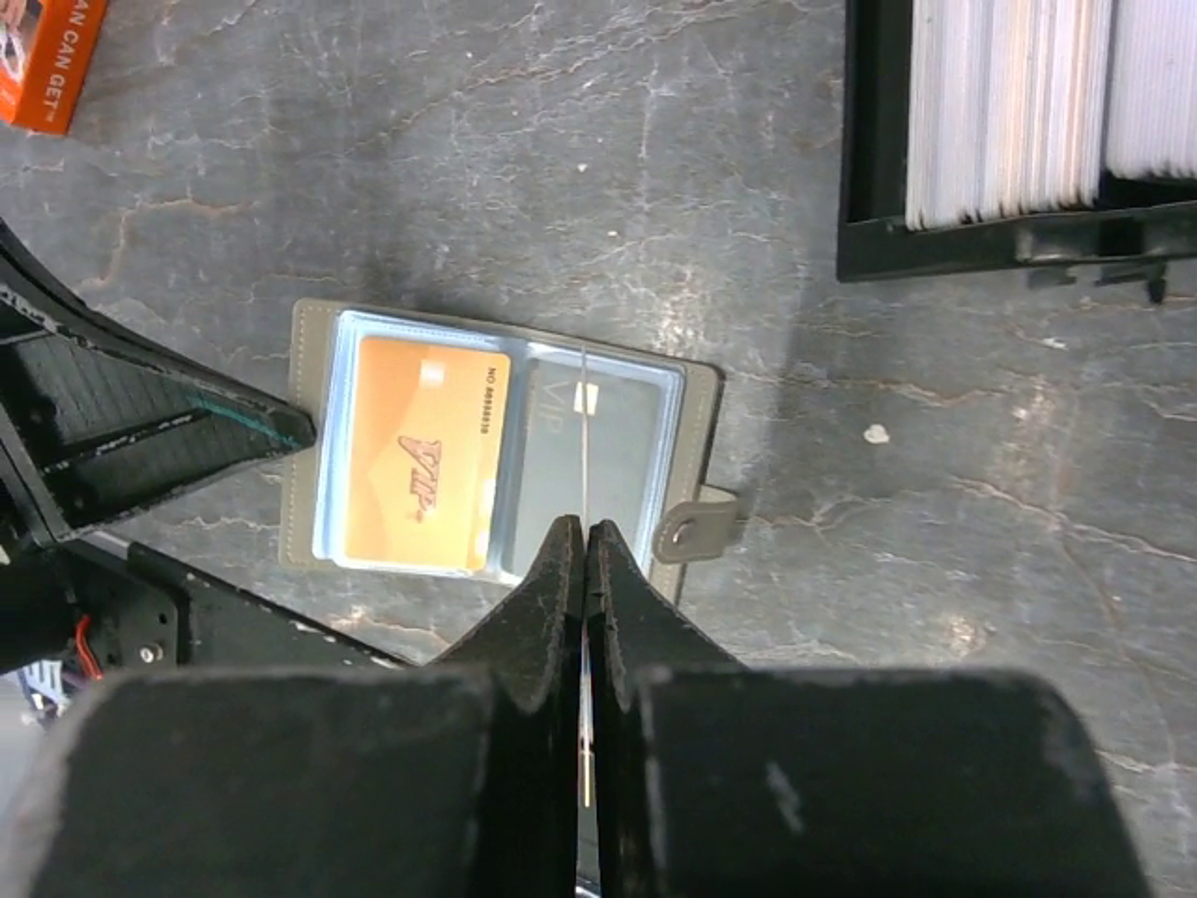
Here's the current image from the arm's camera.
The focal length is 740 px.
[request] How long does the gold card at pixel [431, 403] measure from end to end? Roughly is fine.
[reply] 9 cm
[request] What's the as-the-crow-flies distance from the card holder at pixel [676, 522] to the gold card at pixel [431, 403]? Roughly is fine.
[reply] 10 cm
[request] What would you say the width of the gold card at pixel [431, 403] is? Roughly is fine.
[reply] 5 cm
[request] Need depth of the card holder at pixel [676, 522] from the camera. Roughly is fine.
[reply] 25 cm
